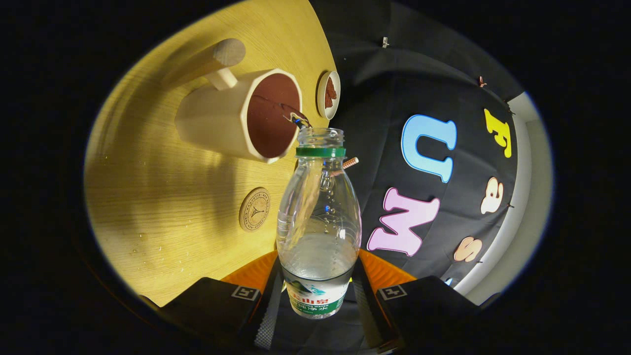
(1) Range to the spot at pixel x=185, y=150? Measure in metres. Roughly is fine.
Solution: 0.13 meters
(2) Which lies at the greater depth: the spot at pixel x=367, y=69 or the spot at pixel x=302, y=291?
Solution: The spot at pixel x=367, y=69
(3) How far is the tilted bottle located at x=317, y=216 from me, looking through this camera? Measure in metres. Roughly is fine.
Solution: 0.09 meters
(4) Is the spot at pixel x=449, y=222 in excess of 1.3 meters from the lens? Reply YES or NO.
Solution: NO
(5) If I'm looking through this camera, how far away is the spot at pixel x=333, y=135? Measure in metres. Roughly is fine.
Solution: 0.09 meters
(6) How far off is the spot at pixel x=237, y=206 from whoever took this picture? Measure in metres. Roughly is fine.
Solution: 0.23 meters
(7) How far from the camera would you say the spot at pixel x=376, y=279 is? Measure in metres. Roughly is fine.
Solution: 0.08 meters
